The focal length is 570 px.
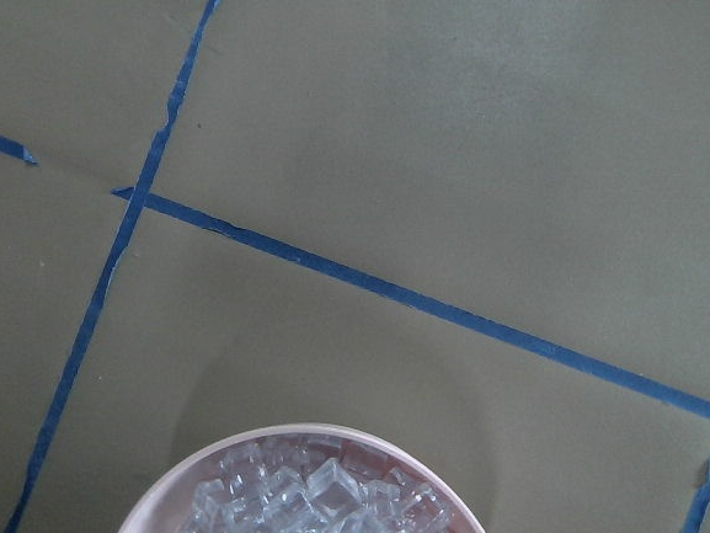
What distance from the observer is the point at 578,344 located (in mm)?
361

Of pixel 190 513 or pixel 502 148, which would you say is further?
pixel 502 148

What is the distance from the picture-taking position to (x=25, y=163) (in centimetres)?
38.1

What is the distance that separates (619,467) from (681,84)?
0.805ft

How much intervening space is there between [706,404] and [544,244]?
141 mm

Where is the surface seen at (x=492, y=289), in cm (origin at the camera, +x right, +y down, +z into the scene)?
(8.8, 1.5, 36.4)

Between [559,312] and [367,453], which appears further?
[559,312]

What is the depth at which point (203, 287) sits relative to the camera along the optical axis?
37.3cm

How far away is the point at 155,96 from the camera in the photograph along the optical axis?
0.379 metres

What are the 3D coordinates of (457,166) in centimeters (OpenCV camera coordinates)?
(6.6, -6.4, 36.9)

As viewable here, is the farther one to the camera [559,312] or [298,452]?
[559,312]

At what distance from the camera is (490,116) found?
369 mm

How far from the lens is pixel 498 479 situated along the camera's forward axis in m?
0.359

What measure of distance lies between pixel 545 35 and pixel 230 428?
0.326 m

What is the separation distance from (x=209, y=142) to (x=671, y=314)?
0.316m

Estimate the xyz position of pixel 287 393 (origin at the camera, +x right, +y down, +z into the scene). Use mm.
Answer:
(-44, 82, 368)

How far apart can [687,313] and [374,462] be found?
0.711 feet

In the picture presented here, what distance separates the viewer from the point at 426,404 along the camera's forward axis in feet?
1.192

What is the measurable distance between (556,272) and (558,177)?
6.1cm

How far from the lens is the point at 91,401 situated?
37.3 cm

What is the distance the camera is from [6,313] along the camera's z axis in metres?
0.378
